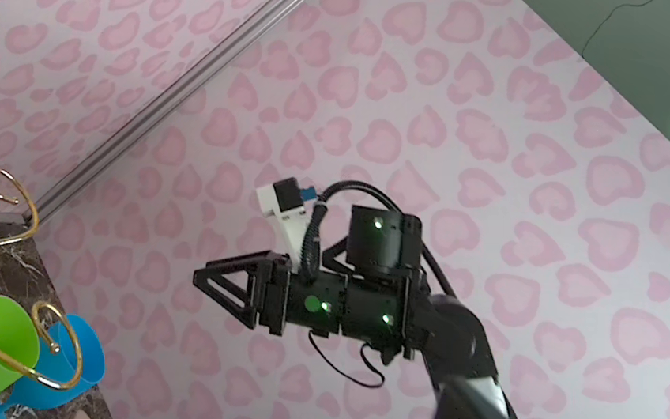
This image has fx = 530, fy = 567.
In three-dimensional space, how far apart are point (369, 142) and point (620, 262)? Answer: Around 373 millimetres.
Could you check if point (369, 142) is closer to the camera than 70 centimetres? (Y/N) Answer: N
